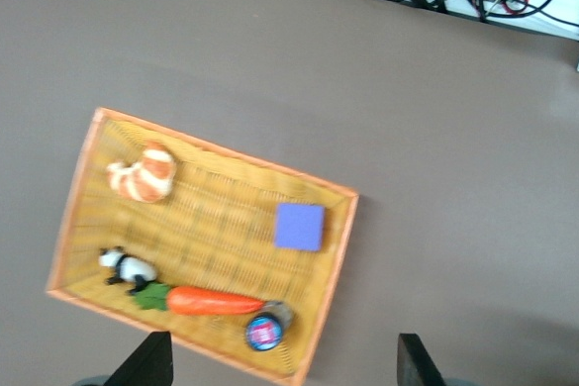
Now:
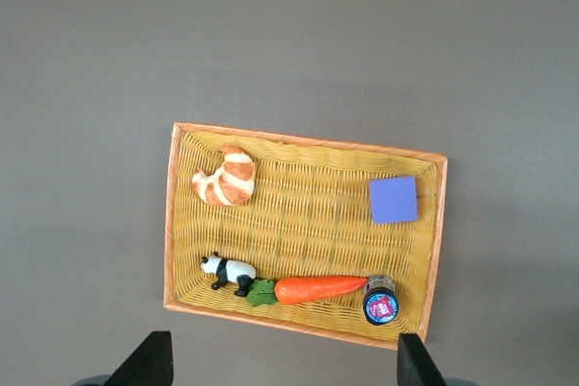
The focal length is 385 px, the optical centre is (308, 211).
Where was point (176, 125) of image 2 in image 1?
[100, 109]
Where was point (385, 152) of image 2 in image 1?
[298, 177]
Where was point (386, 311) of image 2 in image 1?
[267, 338]
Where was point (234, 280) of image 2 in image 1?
[129, 278]
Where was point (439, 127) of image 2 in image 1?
[363, 164]
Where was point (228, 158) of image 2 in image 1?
[146, 153]
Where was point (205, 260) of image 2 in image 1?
[104, 252]
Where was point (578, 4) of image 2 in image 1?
[509, 75]
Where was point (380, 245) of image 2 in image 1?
[284, 271]
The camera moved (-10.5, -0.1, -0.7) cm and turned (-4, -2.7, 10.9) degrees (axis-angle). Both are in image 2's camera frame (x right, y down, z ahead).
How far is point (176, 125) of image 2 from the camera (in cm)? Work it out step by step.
Same point in image 1: (100, 109)
Lens distortion: small
Corrected for the turn = (100, 109) rotated by (4, 2.7, -10.9) degrees = (102, 122)
Parallax in x = 102 - 176 = -74 px
Pixels from centre = 102 - 308 = -206 px
Depth = (focal length × move right - pixels from centre × move ahead) / parallax = (385 × (-10.5) - (-206) × (-0.7)) / (-74) = (-4042.5 - 144.2) / (-74) = -4186.7 / (-74) = 56.6 cm
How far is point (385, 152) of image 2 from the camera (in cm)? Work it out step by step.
Same point in image 1: (298, 177)
Lens distortion: small
Corrected for the turn = (298, 177) rotated by (4, 2.7, -10.9) degrees = (307, 151)
Parallax in x = 307 - 385 = -78 px
Pixels from centre = 307 - 308 = -1 px
Depth = (focal length × move right - pixels from centre × move ahead) / parallax = (385 × (-10.5) - (-1) × (-0.7)) / (-78) = (-4042.5 - 0.7) / (-78) = -4043.2 / (-78) = 51.8 cm
